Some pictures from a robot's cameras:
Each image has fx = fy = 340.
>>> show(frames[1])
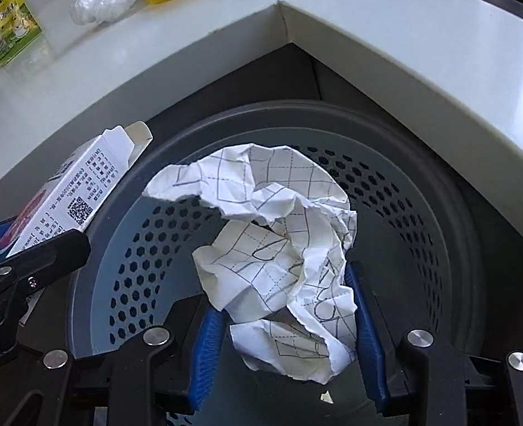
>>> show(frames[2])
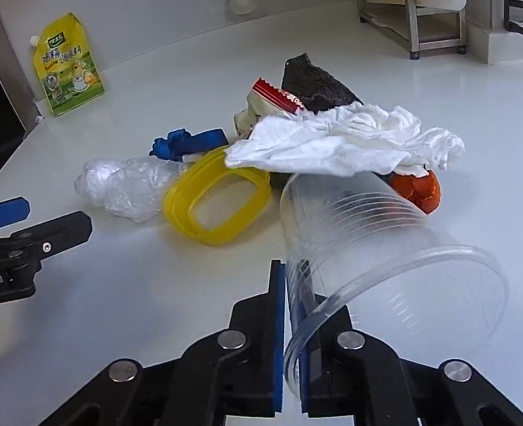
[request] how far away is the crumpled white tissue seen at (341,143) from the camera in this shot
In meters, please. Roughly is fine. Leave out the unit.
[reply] 0.14
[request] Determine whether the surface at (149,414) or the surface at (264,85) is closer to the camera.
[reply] surface at (149,414)
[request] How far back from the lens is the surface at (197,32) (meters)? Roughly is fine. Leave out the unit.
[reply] 0.53
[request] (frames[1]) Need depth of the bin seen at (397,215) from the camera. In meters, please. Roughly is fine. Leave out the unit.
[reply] 0.23
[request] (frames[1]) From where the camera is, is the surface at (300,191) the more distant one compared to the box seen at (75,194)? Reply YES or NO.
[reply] NO
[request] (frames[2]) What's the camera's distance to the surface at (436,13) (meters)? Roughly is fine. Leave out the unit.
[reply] 0.34
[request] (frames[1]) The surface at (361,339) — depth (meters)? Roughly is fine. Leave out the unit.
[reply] 0.09
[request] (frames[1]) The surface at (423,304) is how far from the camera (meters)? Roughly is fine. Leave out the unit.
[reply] 0.22
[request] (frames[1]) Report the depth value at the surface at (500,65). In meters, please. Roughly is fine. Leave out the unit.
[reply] 0.11
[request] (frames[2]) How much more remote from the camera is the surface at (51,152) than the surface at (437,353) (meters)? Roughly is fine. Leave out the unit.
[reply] 0.30
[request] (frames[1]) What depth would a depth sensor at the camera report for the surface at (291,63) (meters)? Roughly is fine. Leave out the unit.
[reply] 0.26
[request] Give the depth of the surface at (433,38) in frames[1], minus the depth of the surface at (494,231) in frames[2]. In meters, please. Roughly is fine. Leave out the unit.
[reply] -0.03
